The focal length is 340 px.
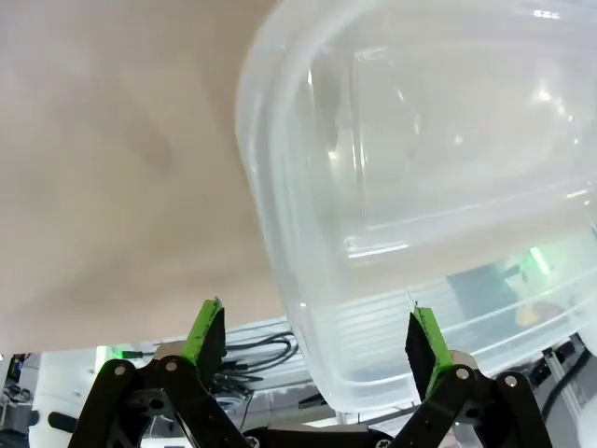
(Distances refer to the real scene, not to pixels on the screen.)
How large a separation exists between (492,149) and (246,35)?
0.16 metres

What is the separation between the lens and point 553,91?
161 millimetres

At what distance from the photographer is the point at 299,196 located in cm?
18.8

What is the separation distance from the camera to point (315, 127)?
0.16 m

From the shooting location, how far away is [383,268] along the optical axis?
9.57 inches

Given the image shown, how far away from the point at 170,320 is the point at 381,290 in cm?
17.2

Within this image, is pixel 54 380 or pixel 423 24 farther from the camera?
pixel 54 380

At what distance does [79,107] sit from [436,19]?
177 mm

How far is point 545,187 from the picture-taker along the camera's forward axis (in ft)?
0.71

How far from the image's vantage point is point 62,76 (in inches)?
4.75

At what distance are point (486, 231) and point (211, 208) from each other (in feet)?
0.67

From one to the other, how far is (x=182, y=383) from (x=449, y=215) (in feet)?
0.64

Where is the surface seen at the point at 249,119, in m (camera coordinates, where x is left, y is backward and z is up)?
(0.023, -0.152, 0.052)

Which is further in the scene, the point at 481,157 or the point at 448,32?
the point at 481,157

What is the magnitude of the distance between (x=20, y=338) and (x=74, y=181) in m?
0.24

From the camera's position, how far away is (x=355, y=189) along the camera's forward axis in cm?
19.2

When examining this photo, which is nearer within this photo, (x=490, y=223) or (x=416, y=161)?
(x=416, y=161)

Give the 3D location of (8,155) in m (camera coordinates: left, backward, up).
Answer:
(0.164, -0.138, 0.042)

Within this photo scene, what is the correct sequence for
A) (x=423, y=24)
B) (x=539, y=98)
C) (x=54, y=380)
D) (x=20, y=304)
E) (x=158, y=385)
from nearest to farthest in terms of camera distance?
(x=158, y=385) → (x=423, y=24) → (x=539, y=98) → (x=20, y=304) → (x=54, y=380)

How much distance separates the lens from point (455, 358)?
101 mm

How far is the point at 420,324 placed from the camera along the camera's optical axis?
124 millimetres

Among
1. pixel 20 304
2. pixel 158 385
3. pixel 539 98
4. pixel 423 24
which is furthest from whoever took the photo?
pixel 20 304

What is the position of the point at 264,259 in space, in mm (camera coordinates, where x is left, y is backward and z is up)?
(23, -224, -21)
